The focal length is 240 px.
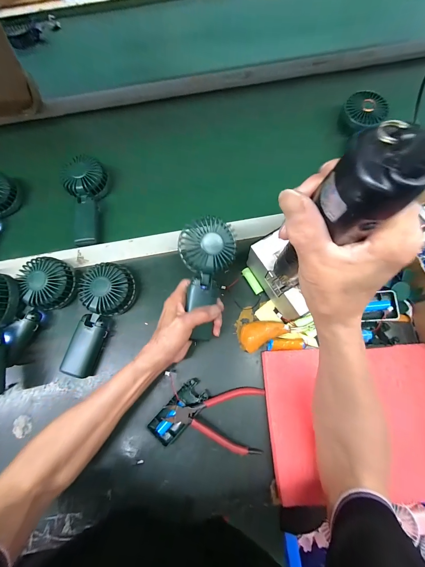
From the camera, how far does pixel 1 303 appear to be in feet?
1.16

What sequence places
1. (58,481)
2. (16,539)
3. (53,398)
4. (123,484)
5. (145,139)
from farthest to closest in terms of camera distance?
1. (145,139)
2. (53,398)
3. (123,484)
4. (58,481)
5. (16,539)

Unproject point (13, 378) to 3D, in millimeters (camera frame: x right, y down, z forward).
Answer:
(-321, 154, 380)

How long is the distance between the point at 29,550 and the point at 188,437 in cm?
24.2

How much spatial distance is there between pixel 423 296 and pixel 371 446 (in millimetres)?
252

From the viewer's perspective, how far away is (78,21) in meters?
0.65

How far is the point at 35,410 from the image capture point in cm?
36.5

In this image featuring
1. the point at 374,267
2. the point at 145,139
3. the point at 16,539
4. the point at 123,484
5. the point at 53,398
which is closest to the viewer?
the point at 374,267

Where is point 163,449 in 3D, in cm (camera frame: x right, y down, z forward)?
(-7.4, 24.7, 35.0)

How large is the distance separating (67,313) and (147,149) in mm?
505

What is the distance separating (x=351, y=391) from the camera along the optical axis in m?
0.23

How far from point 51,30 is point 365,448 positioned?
1107 mm

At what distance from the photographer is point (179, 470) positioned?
1.122 ft

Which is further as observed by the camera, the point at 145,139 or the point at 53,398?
the point at 145,139

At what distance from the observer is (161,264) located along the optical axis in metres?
0.43

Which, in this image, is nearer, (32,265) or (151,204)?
(32,265)

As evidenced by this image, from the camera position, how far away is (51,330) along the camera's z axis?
407 millimetres

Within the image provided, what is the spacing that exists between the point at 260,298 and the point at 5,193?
0.52 m

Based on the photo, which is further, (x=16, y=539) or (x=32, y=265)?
(x=32, y=265)

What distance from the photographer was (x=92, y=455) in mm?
314

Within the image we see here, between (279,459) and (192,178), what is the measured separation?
737 mm

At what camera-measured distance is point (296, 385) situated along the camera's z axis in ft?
1.15

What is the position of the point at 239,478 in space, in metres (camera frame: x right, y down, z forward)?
(0.038, 0.277, 0.334)
